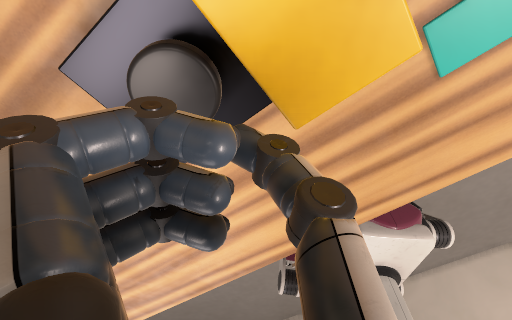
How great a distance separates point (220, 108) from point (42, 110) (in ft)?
0.688

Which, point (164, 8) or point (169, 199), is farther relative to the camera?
point (164, 8)

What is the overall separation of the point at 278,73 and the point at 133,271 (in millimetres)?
484

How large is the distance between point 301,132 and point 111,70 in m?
0.198

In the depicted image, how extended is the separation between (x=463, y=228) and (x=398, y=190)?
64.98 inches

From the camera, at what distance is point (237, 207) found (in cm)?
38.2

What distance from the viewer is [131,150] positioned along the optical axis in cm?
8.0

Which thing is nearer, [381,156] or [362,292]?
[362,292]

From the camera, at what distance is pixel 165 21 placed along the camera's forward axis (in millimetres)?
177

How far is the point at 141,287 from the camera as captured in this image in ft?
1.679

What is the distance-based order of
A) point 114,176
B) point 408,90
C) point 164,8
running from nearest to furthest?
point 114,176 < point 164,8 < point 408,90

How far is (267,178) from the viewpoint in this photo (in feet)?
0.364

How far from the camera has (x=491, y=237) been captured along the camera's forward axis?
1656 mm

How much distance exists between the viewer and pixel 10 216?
0.151 feet

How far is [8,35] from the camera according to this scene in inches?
9.38

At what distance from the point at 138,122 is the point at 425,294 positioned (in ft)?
7.458

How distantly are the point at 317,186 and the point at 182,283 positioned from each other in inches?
19.53

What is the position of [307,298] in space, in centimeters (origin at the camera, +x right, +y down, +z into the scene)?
(1.4, 3.7, 7.1)

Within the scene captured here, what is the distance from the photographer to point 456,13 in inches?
9.18

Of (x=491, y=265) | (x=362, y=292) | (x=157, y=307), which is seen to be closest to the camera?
(x=362, y=292)

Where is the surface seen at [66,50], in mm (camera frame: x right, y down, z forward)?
(-176, -102, 247)

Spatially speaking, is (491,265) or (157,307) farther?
(491,265)

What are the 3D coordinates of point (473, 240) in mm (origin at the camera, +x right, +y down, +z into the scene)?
(1366, 506, 1670)
